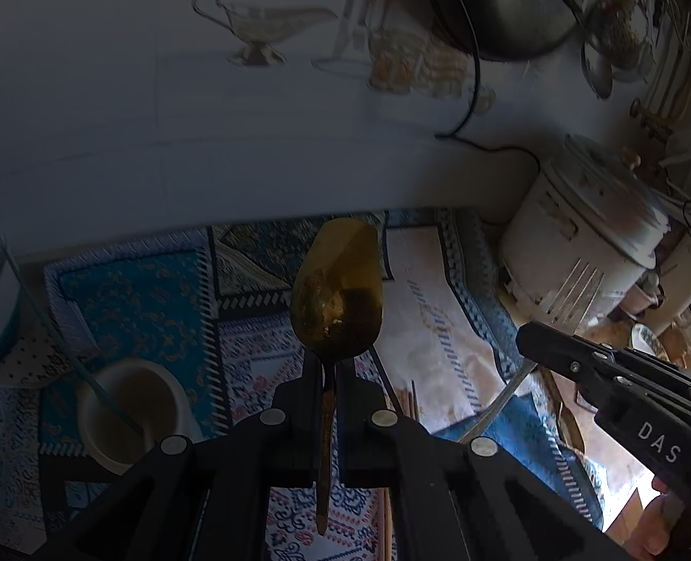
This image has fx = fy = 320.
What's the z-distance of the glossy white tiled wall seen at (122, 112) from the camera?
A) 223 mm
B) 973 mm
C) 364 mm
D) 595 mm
A
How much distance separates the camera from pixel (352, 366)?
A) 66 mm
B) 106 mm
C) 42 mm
B
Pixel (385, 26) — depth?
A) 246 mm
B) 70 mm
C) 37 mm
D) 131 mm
A
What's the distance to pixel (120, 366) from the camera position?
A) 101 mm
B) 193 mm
B
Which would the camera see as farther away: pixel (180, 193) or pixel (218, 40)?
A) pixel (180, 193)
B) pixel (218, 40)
A
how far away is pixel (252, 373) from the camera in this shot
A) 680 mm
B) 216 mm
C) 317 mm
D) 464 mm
C
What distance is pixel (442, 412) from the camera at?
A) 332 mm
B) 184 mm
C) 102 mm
A
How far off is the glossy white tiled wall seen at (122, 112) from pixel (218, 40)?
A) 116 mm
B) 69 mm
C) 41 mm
A
